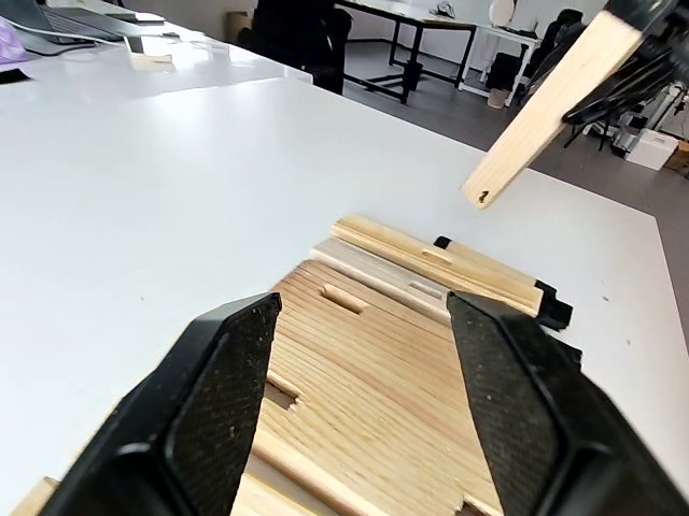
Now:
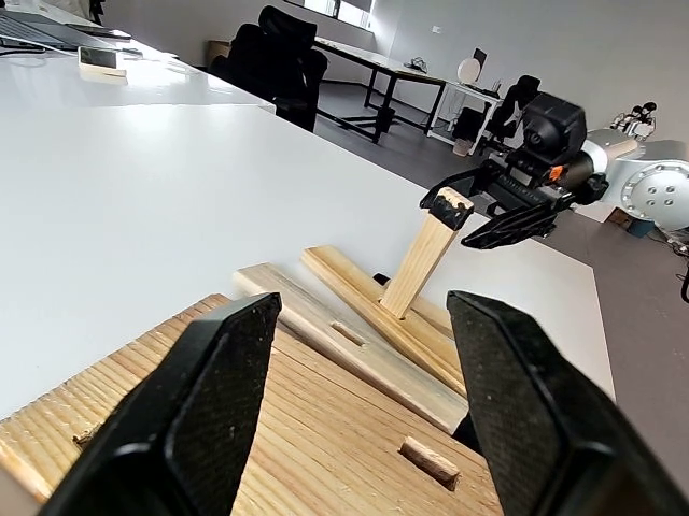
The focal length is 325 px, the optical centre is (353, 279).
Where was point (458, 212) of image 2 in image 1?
moved
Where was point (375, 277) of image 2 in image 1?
[433, 239]
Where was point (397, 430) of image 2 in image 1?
hidden
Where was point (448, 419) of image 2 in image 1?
hidden
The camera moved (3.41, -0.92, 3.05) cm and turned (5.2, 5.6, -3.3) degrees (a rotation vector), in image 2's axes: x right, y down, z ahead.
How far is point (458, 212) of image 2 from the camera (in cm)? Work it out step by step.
Match in image 1: it moved, so can't triangulate
Depth ≈ 25.4 cm
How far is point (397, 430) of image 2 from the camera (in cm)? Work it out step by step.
Match in image 1: hidden, so can't triangulate
Depth ≈ 20.0 cm
